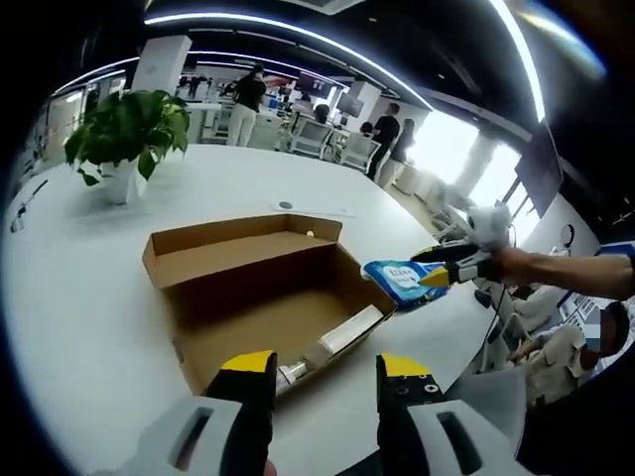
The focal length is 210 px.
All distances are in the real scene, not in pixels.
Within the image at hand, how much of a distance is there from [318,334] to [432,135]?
5.182m

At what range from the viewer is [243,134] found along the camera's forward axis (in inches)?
84.45

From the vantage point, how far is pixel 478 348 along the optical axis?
42.6 centimetres

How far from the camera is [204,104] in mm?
2101

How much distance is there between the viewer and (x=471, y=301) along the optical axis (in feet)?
1.949

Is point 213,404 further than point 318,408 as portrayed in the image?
No

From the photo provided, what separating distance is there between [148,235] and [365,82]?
226.54 inches

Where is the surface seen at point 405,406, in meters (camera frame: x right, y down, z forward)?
(0.031, 0.058, 0.063)

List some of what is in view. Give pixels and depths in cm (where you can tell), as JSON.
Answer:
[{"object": "potted plant", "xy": [124, 134]}, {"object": "white table", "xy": [89, 297]}, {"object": "open brown cardboard shoe box", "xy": [260, 297], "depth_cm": 32.3}, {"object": "blue soft pack", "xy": [395, 279], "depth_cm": 44.1}, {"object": "white strip", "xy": [349, 331], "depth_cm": 26.5}]

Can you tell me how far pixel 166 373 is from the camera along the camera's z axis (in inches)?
6.89

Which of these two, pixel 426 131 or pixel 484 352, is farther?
pixel 426 131

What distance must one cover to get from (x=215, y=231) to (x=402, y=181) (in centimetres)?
441.7

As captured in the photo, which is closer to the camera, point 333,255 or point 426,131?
point 333,255

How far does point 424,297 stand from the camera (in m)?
0.494

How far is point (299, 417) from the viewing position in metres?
0.208

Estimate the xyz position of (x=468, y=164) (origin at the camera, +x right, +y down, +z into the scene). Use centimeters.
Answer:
(297.4, -196.0, 332.6)

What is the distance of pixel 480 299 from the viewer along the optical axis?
2.053 feet

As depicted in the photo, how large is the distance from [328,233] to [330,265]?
0.194ft
